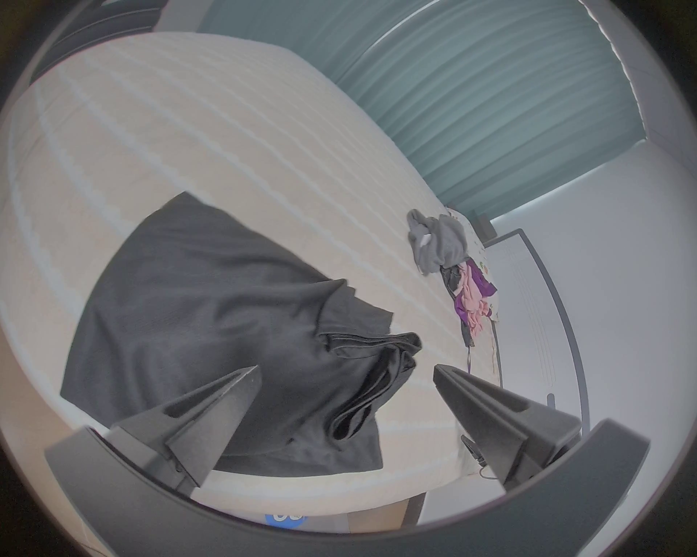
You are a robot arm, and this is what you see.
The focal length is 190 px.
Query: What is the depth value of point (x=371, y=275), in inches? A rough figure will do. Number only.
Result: 12
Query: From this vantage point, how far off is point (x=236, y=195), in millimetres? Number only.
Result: 186
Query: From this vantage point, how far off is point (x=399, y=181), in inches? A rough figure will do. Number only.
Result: 25
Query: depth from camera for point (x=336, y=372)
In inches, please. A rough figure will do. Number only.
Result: 7
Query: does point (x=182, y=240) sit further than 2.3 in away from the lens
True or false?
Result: true
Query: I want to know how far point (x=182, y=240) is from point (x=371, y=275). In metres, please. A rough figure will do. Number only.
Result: 0.25
